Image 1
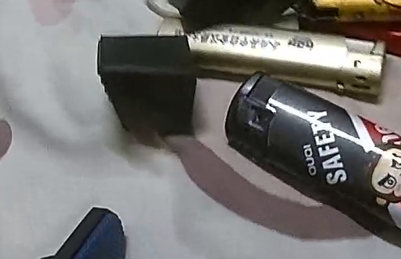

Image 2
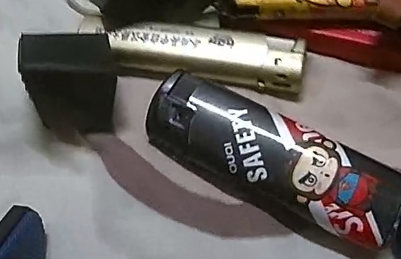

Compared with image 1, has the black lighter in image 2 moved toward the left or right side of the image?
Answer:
left
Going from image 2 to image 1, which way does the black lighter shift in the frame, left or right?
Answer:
right
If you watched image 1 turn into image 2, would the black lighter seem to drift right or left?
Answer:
left
